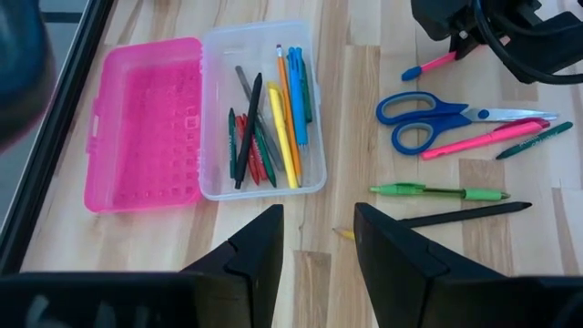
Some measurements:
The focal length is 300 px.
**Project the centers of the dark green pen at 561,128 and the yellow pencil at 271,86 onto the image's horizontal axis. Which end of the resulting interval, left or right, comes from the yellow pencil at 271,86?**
Left

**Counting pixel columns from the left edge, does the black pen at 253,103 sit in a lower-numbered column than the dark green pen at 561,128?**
Yes

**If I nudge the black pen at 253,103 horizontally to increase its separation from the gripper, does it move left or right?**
Left

